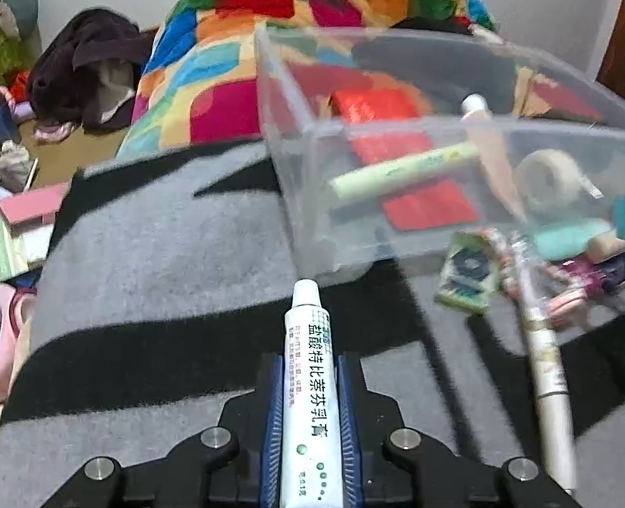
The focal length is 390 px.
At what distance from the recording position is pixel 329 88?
265 millimetres

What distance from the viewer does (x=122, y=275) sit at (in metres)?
0.167

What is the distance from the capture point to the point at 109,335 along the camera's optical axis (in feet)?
0.470

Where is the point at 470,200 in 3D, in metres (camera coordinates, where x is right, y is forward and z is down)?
(0.072, 0.165, -0.025)

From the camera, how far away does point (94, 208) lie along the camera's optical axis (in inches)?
8.46

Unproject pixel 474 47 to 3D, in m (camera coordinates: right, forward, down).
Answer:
(0.131, 0.261, -0.169)

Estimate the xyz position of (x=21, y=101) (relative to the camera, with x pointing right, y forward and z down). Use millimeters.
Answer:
(-809, 784, -434)

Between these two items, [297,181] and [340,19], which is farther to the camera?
[340,19]

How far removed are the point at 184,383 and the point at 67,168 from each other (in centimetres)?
72.8

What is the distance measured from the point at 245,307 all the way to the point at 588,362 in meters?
0.159

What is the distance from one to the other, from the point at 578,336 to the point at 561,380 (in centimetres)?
4.2

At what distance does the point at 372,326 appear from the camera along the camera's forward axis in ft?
0.512

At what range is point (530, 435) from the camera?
4.64 inches

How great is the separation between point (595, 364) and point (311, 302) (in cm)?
13.5

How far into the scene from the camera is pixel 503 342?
149mm

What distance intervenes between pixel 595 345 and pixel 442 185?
109mm

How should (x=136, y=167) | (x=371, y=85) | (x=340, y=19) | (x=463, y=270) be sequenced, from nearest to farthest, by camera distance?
(x=463, y=270)
(x=136, y=167)
(x=371, y=85)
(x=340, y=19)

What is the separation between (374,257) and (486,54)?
22.2 cm

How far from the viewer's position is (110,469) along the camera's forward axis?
0.060 metres

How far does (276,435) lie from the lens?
0.275 ft

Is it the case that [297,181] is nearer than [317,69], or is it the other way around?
[297,181]

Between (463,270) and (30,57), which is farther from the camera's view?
(30,57)

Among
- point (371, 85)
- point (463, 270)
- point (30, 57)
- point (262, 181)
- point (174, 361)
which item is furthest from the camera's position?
point (30, 57)
